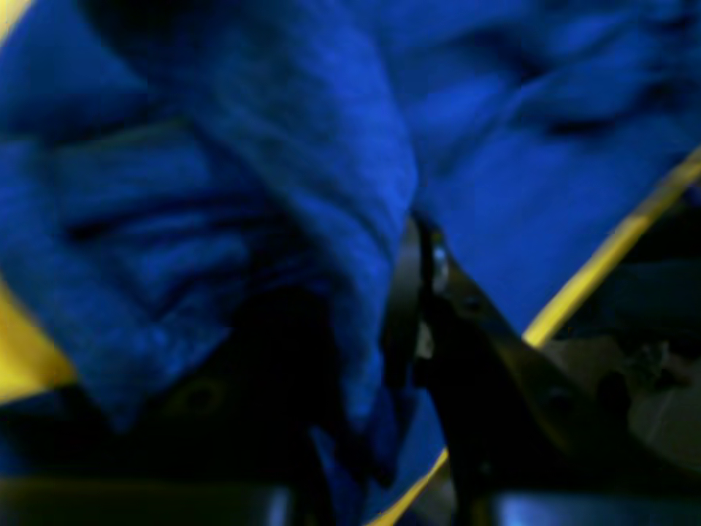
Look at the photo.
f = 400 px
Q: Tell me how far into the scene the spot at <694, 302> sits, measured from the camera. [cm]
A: Depth: 67.9 cm.
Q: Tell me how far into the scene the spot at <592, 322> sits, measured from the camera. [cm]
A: Depth: 81.5 cm.
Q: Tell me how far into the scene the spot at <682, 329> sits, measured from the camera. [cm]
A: Depth: 70.8 cm.
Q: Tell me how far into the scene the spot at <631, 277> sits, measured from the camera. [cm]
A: Depth: 74.9 cm.
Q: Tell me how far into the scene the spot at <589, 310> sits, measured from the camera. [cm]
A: Depth: 80.9 cm.
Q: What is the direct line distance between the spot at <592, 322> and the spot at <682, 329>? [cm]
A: About 16.0 cm apart.
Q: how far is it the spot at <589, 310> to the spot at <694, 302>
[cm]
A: About 18.5 cm.
